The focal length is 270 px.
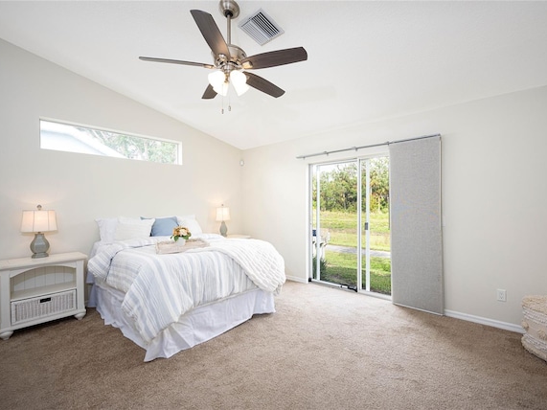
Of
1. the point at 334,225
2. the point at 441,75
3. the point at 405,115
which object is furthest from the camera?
the point at 334,225

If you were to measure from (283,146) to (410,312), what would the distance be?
3178 mm

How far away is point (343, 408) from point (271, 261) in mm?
1636

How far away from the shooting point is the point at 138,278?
2.23 metres

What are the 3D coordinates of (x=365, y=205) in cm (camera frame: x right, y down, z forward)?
(134, 1, 379)

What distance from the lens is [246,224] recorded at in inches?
210

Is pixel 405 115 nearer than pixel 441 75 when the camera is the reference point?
No

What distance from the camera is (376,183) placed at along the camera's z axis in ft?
12.1

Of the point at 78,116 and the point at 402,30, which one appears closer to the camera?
the point at 402,30

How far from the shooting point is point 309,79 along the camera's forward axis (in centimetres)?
290

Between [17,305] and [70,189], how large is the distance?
138 centimetres

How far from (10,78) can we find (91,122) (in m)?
0.81

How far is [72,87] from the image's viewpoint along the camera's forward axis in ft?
11.4

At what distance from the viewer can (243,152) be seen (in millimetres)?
5386

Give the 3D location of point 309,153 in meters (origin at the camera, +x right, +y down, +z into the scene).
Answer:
(0.60, -0.84, 4.32)

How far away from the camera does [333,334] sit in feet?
8.49

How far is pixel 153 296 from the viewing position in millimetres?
2165

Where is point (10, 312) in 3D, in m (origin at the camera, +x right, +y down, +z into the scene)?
(-2.50, 1.03, 2.65)

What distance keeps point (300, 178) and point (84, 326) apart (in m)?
3.36

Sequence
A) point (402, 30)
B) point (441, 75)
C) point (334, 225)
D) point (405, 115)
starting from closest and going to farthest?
point (402, 30)
point (441, 75)
point (405, 115)
point (334, 225)

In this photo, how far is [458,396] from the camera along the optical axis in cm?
171

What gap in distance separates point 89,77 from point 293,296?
3972mm

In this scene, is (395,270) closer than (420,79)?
No
